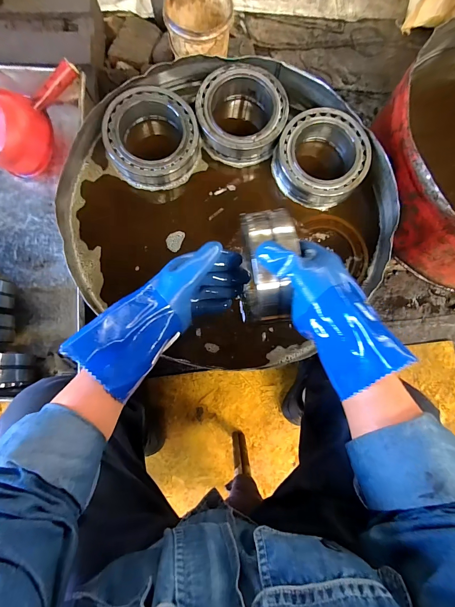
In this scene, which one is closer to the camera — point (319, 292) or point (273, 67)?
point (319, 292)

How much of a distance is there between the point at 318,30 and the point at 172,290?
104.7 centimetres

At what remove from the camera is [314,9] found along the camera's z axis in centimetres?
92.1

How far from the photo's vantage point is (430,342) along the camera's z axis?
32.52 inches

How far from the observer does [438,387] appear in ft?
2.624

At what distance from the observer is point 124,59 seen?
0.830 meters

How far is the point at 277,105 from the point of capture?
52.0 cm

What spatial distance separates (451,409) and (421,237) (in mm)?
502

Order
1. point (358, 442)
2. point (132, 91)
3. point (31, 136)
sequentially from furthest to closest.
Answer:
point (31, 136), point (132, 91), point (358, 442)

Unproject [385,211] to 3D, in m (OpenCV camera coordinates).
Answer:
(0.287, -0.168, 0.543)

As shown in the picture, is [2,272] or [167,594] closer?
[167,594]

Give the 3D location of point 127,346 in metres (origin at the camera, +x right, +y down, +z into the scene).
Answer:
(-0.110, 0.047, 0.328)

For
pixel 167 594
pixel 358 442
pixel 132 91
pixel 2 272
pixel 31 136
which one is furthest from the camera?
pixel 2 272

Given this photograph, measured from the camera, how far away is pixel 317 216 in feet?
1.839

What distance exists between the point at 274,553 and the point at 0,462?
0.811 feet

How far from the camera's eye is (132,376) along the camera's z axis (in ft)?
1.109

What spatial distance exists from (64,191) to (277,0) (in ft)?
3.130

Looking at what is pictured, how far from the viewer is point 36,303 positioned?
691mm

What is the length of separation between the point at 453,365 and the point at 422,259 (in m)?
0.380

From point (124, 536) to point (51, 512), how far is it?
0.594ft

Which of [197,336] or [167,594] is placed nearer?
[167,594]

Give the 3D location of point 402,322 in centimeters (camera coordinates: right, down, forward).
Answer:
(49.1, 5.2, 83.8)

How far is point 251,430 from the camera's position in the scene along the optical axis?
0.798m
